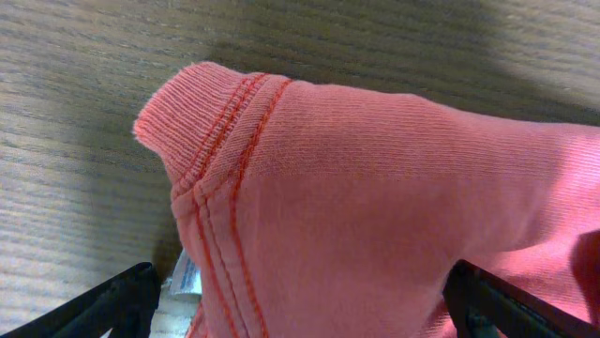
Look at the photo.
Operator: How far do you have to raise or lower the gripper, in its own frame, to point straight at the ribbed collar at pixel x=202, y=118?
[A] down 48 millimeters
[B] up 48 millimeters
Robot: B
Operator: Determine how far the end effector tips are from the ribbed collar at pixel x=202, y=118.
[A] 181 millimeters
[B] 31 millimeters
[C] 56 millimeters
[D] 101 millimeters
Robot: C
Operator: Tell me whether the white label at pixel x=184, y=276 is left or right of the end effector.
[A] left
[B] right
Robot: A
